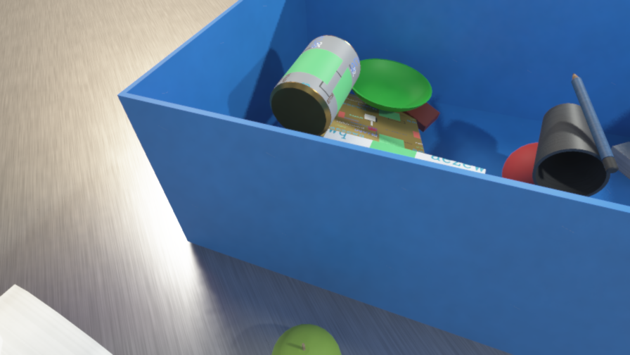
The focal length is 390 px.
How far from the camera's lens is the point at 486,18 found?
55.7 cm

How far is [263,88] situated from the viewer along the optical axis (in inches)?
22.90

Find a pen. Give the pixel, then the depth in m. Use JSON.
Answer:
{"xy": [594, 125], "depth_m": 0.382}

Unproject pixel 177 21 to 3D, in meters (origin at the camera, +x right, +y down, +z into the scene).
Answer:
(-0.338, -0.383, 0.967)

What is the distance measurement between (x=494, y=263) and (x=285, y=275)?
0.781 feet

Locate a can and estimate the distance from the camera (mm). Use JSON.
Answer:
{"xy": [316, 86], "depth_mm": 410}

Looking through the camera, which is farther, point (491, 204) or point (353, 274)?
point (353, 274)

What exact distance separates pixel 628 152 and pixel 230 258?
0.55 metres

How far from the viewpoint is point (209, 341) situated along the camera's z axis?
16.18 inches

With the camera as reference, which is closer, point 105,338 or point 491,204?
point 491,204

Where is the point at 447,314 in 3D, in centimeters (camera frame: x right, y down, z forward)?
(12.9, 13.3, 38.3)

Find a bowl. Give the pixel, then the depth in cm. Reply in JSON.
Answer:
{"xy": [391, 85], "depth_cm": 61.6}

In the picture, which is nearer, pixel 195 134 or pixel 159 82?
pixel 195 134

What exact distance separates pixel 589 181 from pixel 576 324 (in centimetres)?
16.1

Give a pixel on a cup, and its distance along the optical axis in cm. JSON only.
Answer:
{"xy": [568, 165], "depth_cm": 43.8}

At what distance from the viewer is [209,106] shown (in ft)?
1.54

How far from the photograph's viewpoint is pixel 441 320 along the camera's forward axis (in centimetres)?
39.6

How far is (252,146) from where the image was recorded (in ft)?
1.05

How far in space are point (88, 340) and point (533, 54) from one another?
62.1 centimetres

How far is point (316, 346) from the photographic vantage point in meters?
0.34

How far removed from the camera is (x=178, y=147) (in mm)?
364
